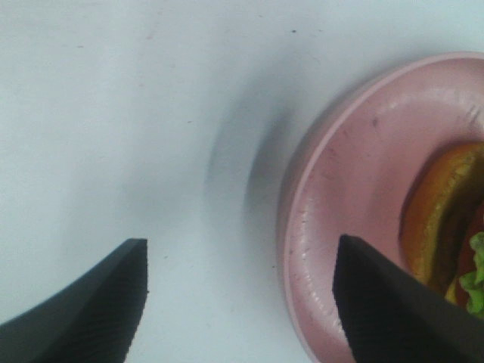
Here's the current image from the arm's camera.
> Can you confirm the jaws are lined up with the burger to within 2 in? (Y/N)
N
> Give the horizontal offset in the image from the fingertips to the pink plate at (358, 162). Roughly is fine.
Right: 3 in
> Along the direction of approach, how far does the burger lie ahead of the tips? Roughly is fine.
About 3 in
